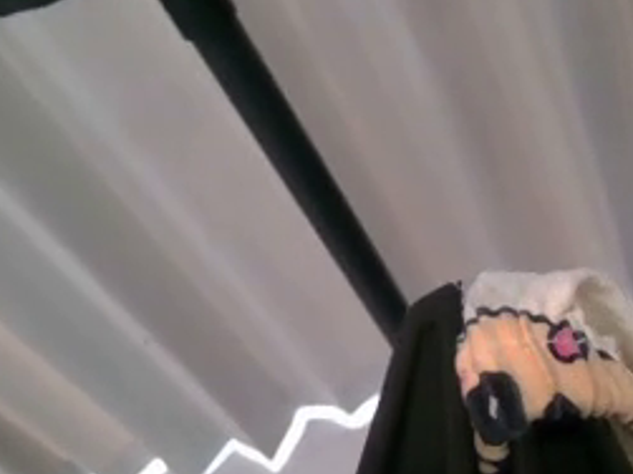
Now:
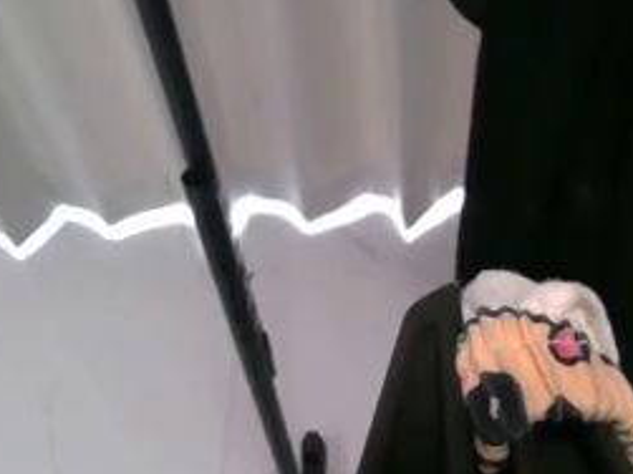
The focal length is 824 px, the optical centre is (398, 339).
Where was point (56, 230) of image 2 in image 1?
[302, 432]
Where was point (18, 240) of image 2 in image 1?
[270, 452]
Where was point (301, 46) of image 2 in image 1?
[496, 196]
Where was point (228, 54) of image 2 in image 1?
[425, 225]
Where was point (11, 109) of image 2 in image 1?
[237, 336]
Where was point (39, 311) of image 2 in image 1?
out of view
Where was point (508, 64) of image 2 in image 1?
out of view
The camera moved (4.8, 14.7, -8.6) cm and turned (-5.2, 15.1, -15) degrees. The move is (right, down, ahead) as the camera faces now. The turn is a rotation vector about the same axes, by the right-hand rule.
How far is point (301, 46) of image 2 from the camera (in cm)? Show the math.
In image 1: (496, 196)
Lens distortion: small
With the camera's turn undone = (496, 196) rotated by (5.2, -15.1, 15) degrees = (324, 121)
Parallax in y = 121 - 46 = 75 px
Pixels from centre = 121 - 339 = -218 px
Depth = (focal length × move down - pixels from centre × move ahead) / parallax = (824 × 14.7 - (-218) × (-8.6)) / 75 = (12112.8 - 1874.8) / 75 = 10238 / 75 = 136.5 cm
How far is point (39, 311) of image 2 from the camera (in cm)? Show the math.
In image 1: out of view, so can't triangulate
Depth by eye ≈ 149.1 cm
